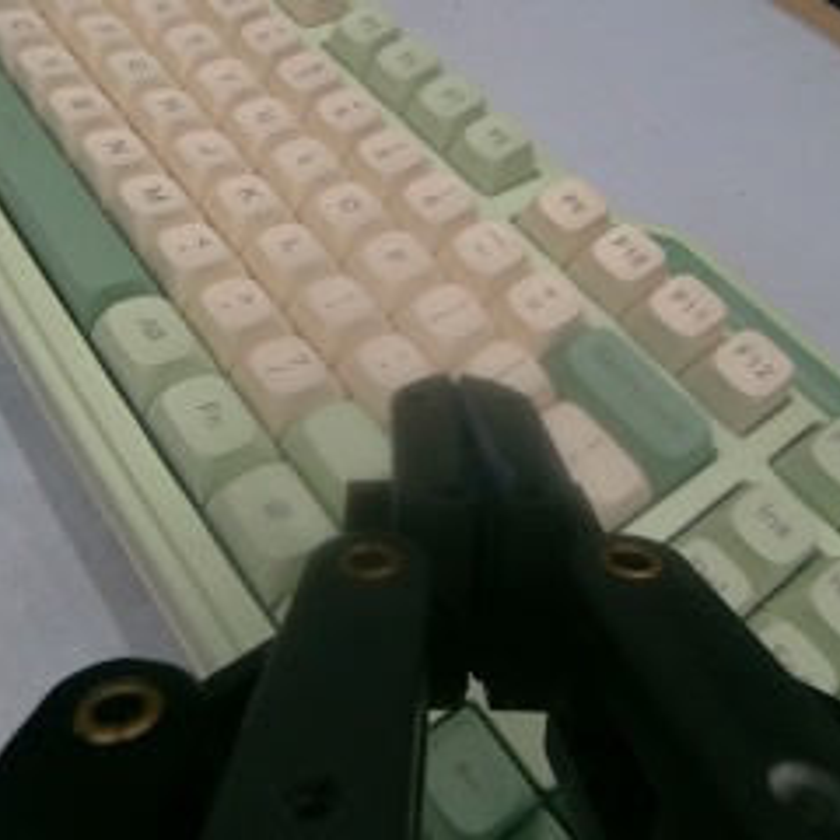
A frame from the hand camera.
Turn the image upside down: which of the sage-green Backspace key near x=628, y=397 or the green space bar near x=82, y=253 would now appear lower?
a: the sage-green Backspace key
b: the green space bar
Answer: b
To have a horizontal scan of the image reach the green space bar before the sage-green Backspace key near x=628, y=397, should it begin at the right or left edge?
a: right
b: left
Answer: b
Suppose the picture is drawn on a screen starting at its bottom row. Which shows up first, the green space bar or the sage-green Backspace key near x=628, y=397?
a: the sage-green Backspace key
b: the green space bar
Answer: a
Which side of the green space bar, left or right from the camera's view, is nearer to the sage-green Backspace key near x=628, y=397 for a hand to reach in?
a: right
b: left
Answer: a
In a left-to-right scan of the image, is the keyboard near x=267, y=232 met before or after the midpoint?
a: after
b: before
Answer: b
